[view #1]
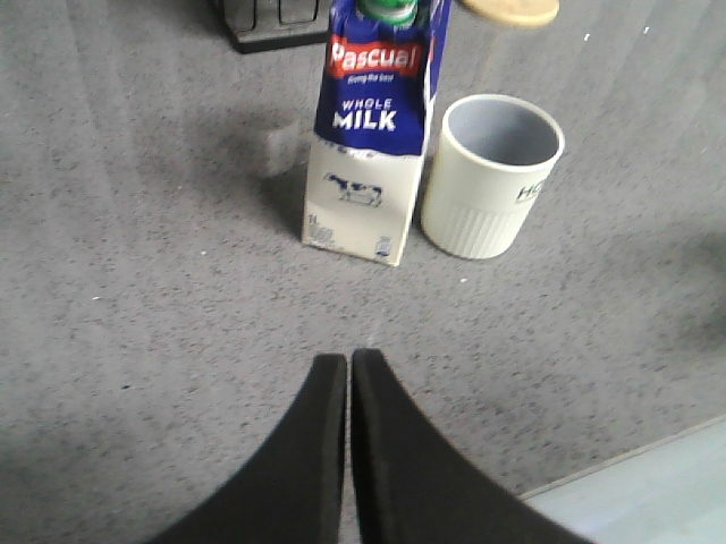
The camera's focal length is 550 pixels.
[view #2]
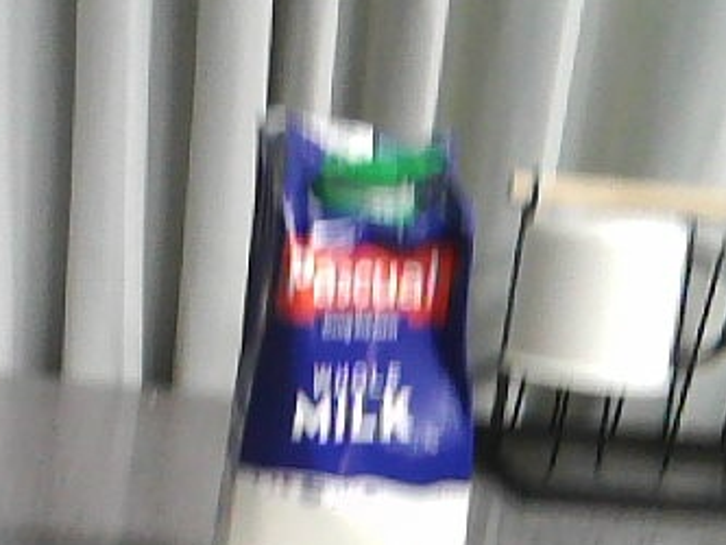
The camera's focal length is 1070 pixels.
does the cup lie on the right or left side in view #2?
right

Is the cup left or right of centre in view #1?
right

